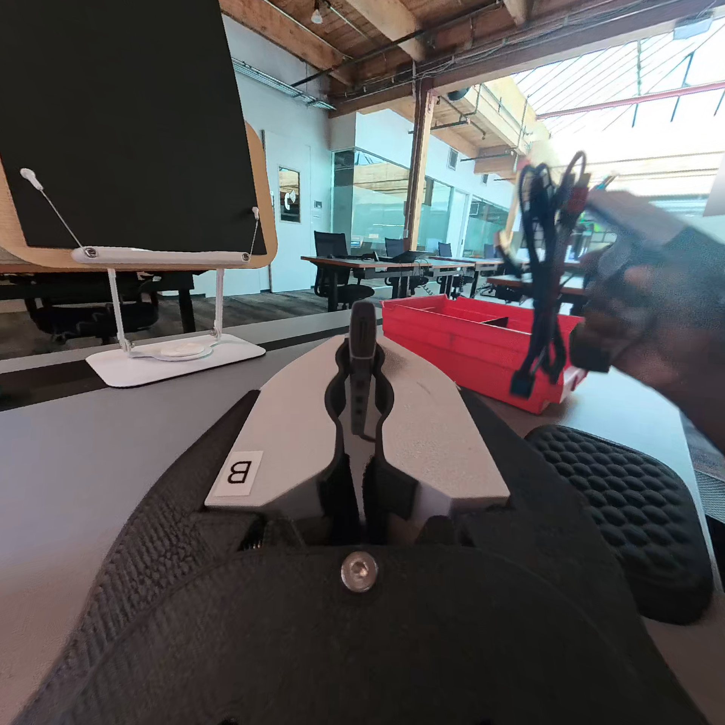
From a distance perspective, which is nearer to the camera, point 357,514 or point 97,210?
point 357,514

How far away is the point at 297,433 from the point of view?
8.0 cm

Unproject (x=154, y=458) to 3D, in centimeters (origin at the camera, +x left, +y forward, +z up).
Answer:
(18.4, 27.0, -8.5)

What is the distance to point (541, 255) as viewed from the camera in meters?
0.197

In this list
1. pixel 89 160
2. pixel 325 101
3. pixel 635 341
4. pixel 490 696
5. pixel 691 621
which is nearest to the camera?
pixel 490 696

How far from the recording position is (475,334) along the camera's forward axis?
41.2cm

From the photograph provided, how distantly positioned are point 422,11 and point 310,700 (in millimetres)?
5458

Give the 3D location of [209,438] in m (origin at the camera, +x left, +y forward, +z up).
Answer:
(0.039, 0.078, -0.020)

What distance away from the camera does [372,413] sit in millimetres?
365

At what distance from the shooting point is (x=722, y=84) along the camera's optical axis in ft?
12.236

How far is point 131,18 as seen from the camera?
0.388m

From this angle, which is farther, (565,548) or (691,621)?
(691,621)

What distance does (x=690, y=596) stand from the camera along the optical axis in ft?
0.570

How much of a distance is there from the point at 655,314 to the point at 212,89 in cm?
62.3

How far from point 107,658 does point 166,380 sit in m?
0.439

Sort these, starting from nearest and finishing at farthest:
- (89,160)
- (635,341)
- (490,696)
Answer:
(490,696)
(635,341)
(89,160)

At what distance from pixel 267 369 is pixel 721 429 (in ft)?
1.567

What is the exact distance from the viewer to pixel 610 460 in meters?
0.279

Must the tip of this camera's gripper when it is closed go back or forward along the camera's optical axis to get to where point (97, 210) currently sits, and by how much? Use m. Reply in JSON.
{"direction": "forward", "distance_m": 0.221}

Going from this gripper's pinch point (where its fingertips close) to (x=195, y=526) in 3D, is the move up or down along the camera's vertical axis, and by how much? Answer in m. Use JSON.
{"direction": "down", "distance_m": 0.042}

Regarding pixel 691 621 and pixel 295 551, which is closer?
pixel 295 551

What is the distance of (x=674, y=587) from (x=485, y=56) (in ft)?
17.224

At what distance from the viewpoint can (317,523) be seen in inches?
8.46

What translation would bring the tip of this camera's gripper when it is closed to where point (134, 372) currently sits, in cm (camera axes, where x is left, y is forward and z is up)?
(31.8, 28.2, -2.4)

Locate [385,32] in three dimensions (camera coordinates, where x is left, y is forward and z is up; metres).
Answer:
(-0.256, 3.411, 3.703)

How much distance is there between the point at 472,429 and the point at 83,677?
0.082 m

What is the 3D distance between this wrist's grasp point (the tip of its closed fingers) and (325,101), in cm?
613.0
